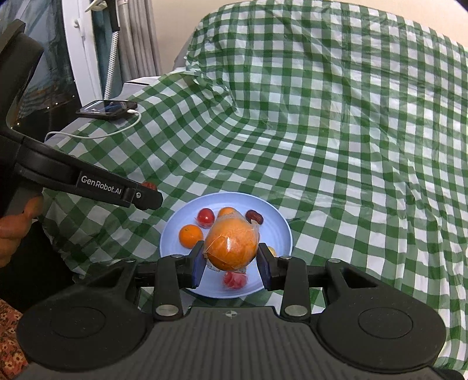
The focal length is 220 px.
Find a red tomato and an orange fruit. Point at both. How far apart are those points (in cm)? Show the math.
Red tomato: pixel (205, 218), depth ~ 35.6 cm
Orange fruit: pixel (190, 234), depth ~ 32.3 cm
Gap in the image plane ~ 2.8 cm
Depth gap = 35.6 - 32.3 = 3.3 cm
Straight-line distance = sqrt(gap in the image plane**2 + depth gap**2) = sqrt(2.8**2 + 3.3**2) = 4.3 cm
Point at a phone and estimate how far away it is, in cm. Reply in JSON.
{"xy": [108, 110], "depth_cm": 39.3}
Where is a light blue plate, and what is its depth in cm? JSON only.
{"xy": [275, 231], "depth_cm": 34.4}
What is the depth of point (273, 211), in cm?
36.3
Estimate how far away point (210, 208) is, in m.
0.390
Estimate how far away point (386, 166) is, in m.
0.443
